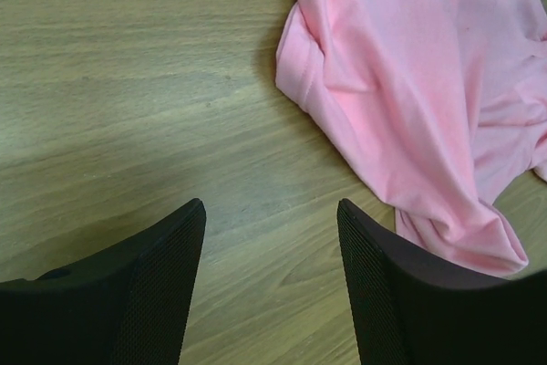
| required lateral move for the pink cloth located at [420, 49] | right |
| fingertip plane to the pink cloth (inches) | 6.8 |
